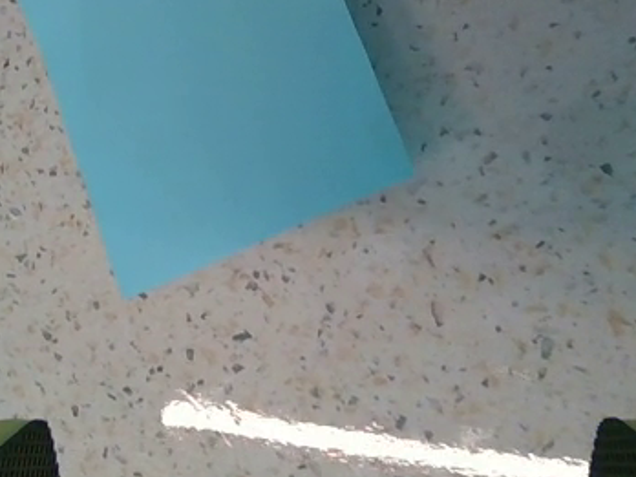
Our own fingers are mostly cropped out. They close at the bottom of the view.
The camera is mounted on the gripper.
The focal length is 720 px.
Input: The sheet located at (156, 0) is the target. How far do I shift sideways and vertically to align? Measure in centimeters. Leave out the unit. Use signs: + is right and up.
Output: -4.3, 3.4
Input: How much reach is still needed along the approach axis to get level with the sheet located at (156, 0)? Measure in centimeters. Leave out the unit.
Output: 12.0
